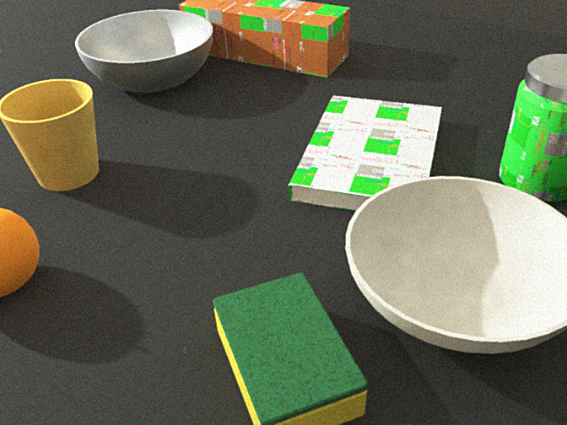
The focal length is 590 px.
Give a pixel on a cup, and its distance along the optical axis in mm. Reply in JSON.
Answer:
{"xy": [55, 139], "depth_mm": 511}

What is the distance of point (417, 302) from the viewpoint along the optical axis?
0.423 meters

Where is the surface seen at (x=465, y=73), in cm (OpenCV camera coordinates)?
(22.2, -17.0, 71.6)

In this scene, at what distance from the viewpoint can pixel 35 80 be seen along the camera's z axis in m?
0.743

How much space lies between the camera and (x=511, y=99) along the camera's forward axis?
66.1 centimetres

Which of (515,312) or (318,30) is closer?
(515,312)

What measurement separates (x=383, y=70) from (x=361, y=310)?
0.401m

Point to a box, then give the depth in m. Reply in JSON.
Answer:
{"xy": [277, 33], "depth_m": 0.715}

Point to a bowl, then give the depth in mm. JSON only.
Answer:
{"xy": [470, 264], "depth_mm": 452}

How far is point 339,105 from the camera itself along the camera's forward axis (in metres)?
0.627

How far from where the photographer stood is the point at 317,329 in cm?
37.1

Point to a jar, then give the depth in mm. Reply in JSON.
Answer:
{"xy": [556, 126], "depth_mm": 464}

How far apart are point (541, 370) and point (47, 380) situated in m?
0.322

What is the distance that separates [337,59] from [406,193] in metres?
0.320

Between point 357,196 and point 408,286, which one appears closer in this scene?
point 408,286

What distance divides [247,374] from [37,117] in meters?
0.358

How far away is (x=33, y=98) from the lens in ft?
1.822

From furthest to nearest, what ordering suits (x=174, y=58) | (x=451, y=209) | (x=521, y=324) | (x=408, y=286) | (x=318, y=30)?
(x=318, y=30) > (x=174, y=58) > (x=451, y=209) > (x=408, y=286) > (x=521, y=324)

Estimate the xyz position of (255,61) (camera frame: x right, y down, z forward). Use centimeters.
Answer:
(-3.6, -19.4, 75.4)

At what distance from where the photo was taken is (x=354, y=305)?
0.428 meters

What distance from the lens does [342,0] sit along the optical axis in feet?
3.063
